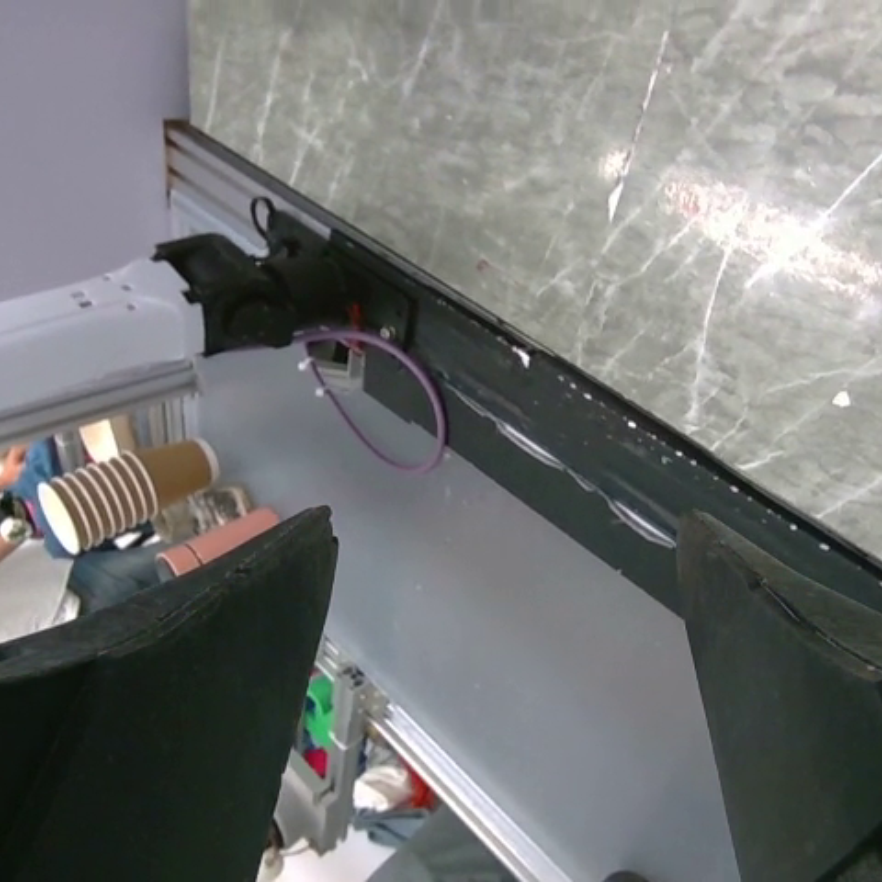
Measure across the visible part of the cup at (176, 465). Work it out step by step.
Actual size ≈ 8.8 cm
Opposite edges: (149, 479), (212, 448)
Apparent size = √((212 − 149)² + (479 − 448)²) = 70 px
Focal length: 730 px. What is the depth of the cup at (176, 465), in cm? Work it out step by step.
Distance = focal length × actual size / apparent size = 730 × 8.8 / 70 = 91.8 cm
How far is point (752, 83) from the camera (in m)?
0.370
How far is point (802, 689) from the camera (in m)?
0.082
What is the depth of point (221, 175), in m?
0.714
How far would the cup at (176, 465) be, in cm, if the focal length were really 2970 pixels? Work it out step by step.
Distance = focal length × actual size / apparent size = 2970 × 8.8 / 70 = 373.4 cm
